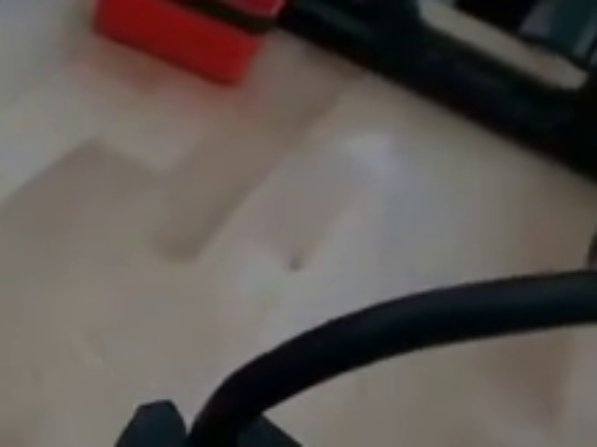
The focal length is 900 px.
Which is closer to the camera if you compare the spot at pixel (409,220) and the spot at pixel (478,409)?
The spot at pixel (478,409).

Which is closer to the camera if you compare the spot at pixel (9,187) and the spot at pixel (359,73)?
The spot at pixel (9,187).

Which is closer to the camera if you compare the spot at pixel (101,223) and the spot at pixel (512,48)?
The spot at pixel (101,223).

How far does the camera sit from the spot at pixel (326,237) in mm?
~458 millimeters.

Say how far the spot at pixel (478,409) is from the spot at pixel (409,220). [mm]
~129 millimeters.

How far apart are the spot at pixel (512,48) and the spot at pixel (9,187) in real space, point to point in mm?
~433 millimeters.

